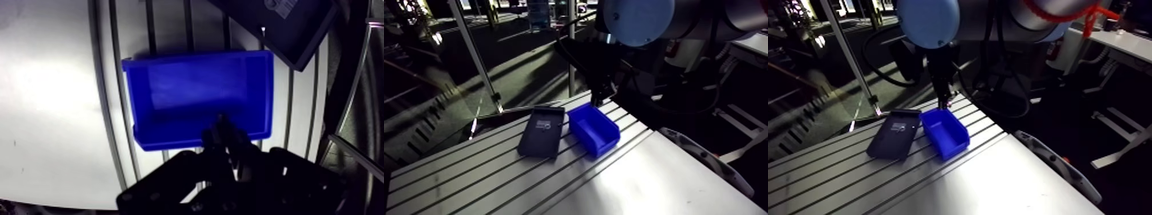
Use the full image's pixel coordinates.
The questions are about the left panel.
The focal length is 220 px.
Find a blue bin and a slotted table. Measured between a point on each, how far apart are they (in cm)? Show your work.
Blue bin: pixel (194, 91), depth ≈ 30.1 cm
Slotted table: pixel (51, 85), depth ≈ 27.6 cm
Offset in the image plane ≈ 20.8 cm
Depth offset = 30.1 - 27.6 = 2.5 cm
Straight-line distance = √(offset in the image plane² + depth offset²) = √(20.8² + 2.5²) = 20.9 cm
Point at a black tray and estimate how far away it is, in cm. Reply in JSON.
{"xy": [285, 29], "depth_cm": 27.2}
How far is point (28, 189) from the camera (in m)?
0.332
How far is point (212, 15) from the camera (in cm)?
27.1
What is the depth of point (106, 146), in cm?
31.1
